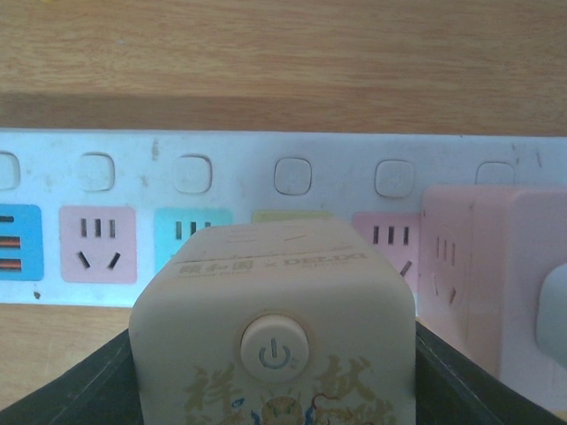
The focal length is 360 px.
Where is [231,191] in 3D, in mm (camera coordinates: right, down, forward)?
(-22, -9, 149)

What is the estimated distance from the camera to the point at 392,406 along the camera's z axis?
70 mm

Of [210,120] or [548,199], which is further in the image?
[210,120]

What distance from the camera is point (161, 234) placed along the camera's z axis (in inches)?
5.95

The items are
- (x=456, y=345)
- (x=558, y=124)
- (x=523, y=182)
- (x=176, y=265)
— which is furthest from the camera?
(x=558, y=124)

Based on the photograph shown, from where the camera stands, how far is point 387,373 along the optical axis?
6.9 centimetres

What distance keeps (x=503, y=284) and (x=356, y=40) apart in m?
0.131

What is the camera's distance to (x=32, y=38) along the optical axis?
0.571 feet

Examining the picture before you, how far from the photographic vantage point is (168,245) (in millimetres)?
152

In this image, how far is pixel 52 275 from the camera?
15.4cm

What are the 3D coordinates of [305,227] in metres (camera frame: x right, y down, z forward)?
(0.007, 0.005, 0.116)

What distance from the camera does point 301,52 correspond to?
0.565 ft

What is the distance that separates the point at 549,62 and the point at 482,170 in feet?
0.250

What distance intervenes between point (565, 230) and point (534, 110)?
11.4 cm

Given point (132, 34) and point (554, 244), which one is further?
point (132, 34)

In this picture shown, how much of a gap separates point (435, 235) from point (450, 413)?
0.251 feet

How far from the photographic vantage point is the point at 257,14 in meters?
0.171

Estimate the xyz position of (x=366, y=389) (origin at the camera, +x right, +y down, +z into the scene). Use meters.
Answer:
(0.016, 0.034, 0.069)

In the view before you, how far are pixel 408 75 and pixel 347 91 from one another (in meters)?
0.030

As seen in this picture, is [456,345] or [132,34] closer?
[456,345]

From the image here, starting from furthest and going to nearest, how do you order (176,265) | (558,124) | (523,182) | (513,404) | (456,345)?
(558,124) > (523,182) > (456,345) > (176,265) > (513,404)

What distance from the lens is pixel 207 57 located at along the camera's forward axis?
173mm

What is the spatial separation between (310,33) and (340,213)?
0.090 meters
